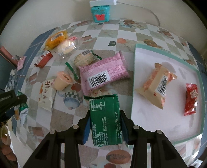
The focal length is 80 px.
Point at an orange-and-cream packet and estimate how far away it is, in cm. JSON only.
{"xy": [156, 86], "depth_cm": 12.3}
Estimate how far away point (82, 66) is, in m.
0.17
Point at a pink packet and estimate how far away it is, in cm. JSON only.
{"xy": [103, 73], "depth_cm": 14.4}
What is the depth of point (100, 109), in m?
0.11
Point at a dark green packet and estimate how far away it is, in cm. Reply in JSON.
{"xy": [105, 118], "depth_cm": 10.2}
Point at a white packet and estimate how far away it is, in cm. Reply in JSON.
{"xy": [47, 93], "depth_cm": 16.3}
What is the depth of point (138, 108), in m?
0.15
